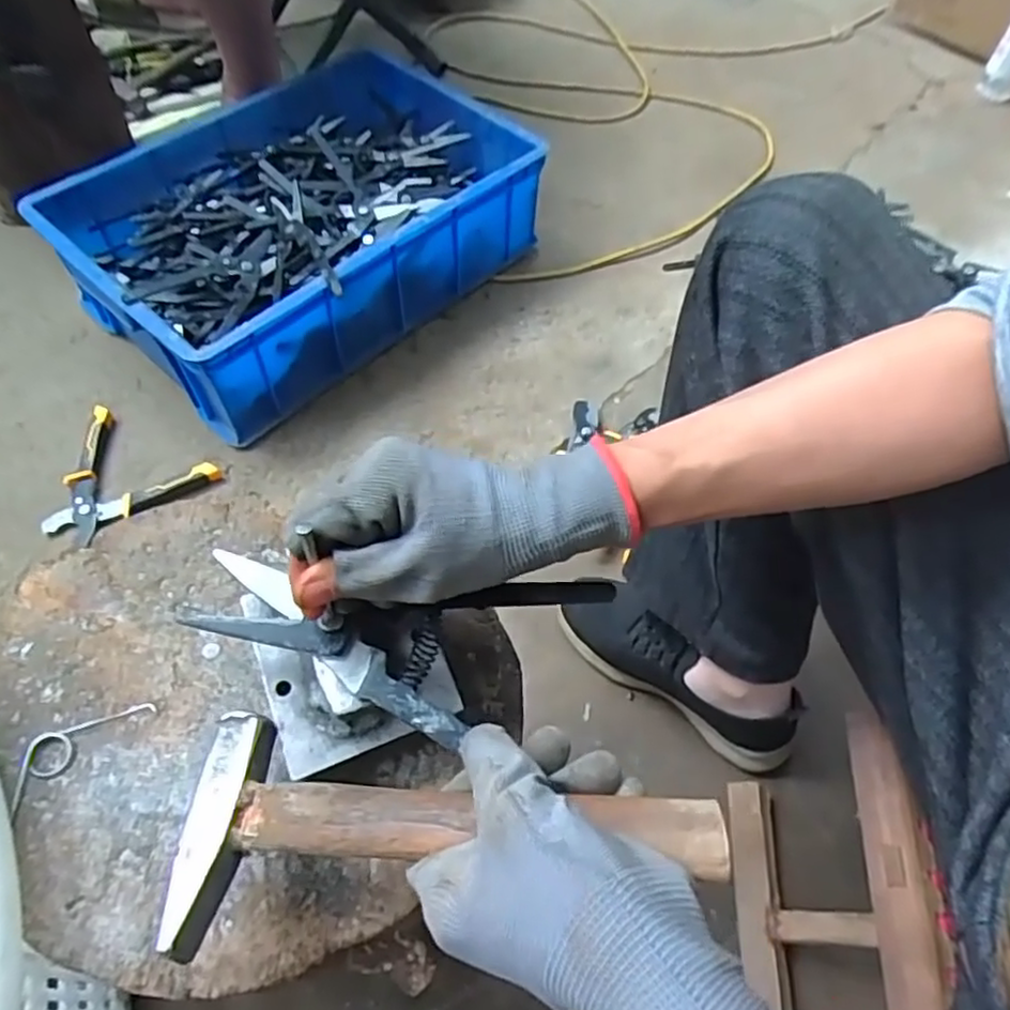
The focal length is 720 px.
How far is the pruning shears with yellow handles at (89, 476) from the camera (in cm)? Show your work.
Edge pixels: (90, 419), (223, 479)
Physical span parallel to the image plane ≈ 15.6 cm
Span in the image = √((223 − 90)² + (479 − 419)²) = 146 px
Distance = focal length × physical span ÷ span in the image = 720 × 15.6 ÷ 146 = 76.9 cm
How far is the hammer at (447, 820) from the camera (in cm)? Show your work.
Edge pixels: (164, 896), (723, 816)
Physical span parallel to the image plane ≈ 21.3 cm
Span in the image = √((723 − 164)² + (896 − 816)²) = 565 px
Distance = focal length × physical span ÷ span in the image = 720 × 21.3 ÷ 565 = 27.1 cm
